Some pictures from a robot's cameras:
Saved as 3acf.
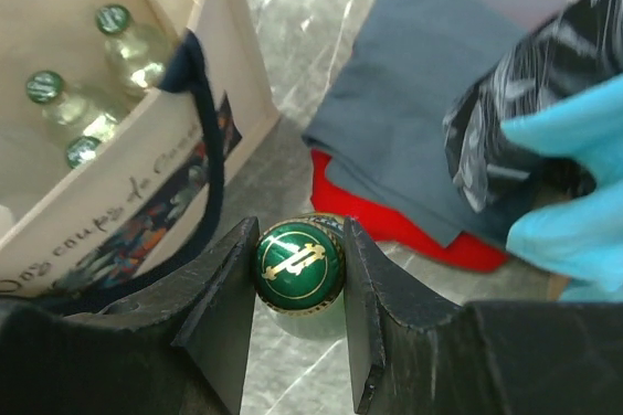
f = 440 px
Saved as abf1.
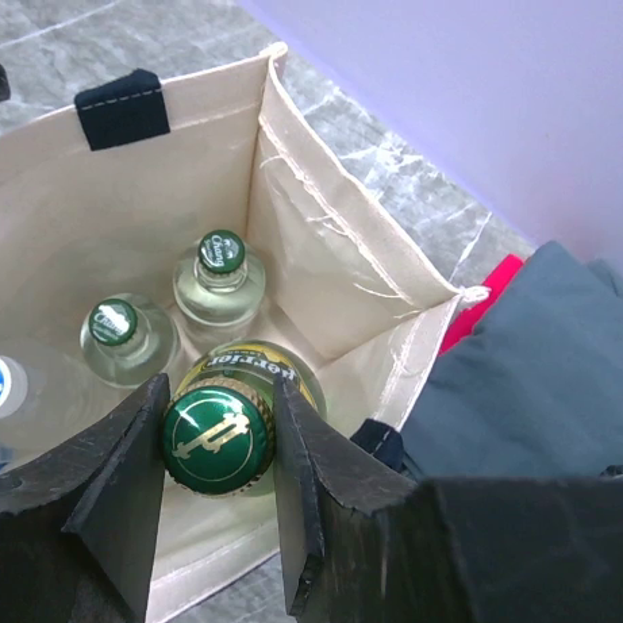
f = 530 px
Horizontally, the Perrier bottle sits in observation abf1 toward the left.
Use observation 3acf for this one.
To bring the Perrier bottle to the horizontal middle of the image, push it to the right.
